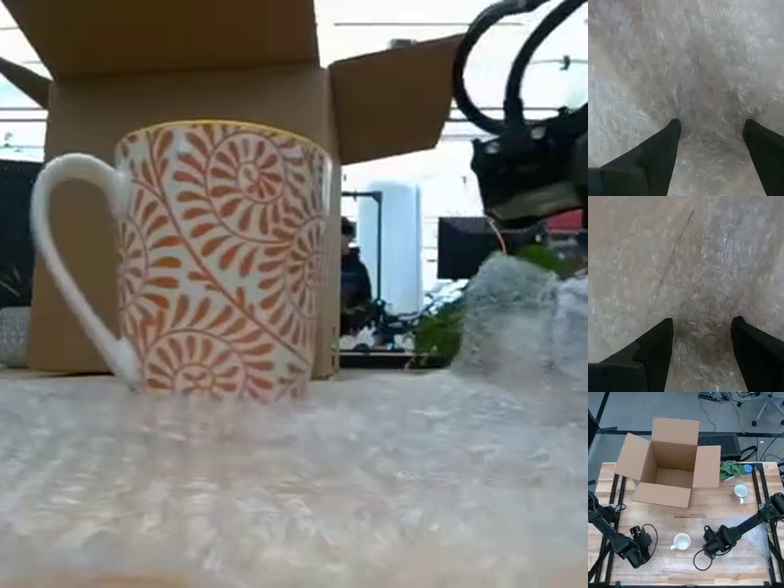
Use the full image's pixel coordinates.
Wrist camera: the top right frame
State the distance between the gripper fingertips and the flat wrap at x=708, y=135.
10 mm
